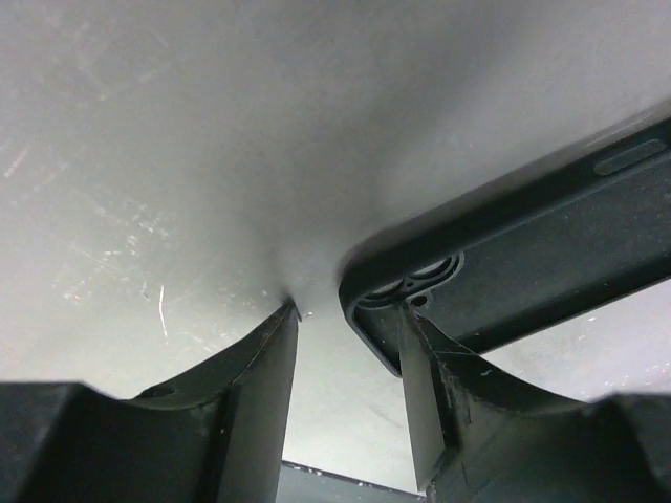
Operator: Can you measure point <158, 35> to point <405, 157>?
[1] 7 centimetres [2] 4 centimetres
Robot: [1]
Operator: What is the distance between the camera and point <64, 262>?
[1] 42 centimetres [2] 22 centimetres [3] 12 centimetres [4] 79 centimetres
Robot: [3]
Operator: I want to know how far point <562, 285> is from point <637, 304>.
[1] 4 centimetres [2] 7 centimetres
Robot: [2]
Operator: Quick one: point <470, 364> or point <331, 453>, which is farther out from the camera?
[1] point <470, 364> [2] point <331, 453>
Robot: [2]
Operator: Distance of point <562, 285> from the lens?
[1] 33 centimetres [2] 17 centimetres
Robot: [2]
Operator: Need depth of point <158, 35> from the camera.
[1] 15 centimetres [2] 8 centimetres [3] 28 centimetres
Robot: [2]
Operator: What distance separates point <405, 157> from the camera?
[1] 3 centimetres [2] 11 centimetres [3] 24 centimetres [4] 6 centimetres
Robot: [2]
